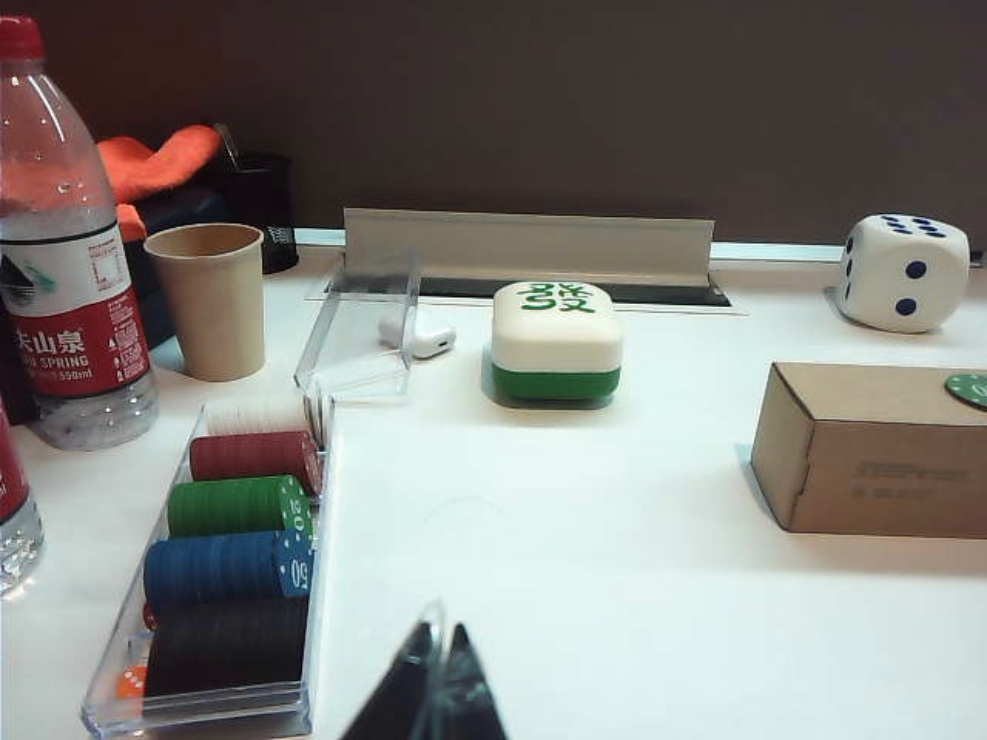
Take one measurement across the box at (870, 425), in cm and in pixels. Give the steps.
Actual size: about 8.9 cm
Edges: (867, 532), (873, 366)
Size in pixels = sqrt((873 - 867)^2 + (532 - 366)^2) = 166 px
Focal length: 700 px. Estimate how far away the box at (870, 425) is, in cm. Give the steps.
Distance from the camera = focal length * actual size / size in pixels = 700 * 8.9 / 166 = 37.5 cm
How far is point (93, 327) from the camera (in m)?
0.382
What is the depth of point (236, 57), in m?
0.670
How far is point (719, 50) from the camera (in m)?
0.660
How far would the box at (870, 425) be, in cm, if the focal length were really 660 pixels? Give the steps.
Distance from the camera = focal length * actual size / size in pixels = 660 * 8.9 / 166 = 35.4 cm
